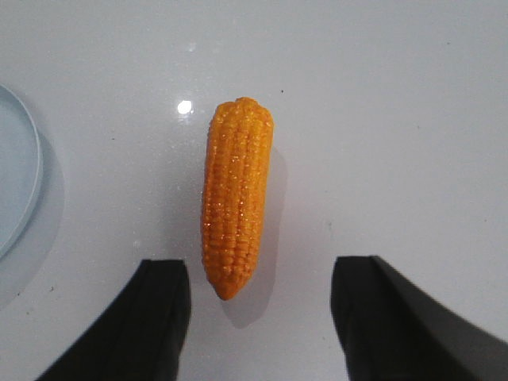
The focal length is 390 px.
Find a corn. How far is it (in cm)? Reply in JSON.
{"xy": [240, 134], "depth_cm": 25.9}
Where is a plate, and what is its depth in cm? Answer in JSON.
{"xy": [20, 143], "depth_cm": 31.3}
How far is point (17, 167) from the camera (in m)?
0.306
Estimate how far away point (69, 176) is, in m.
0.303
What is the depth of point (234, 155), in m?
0.255
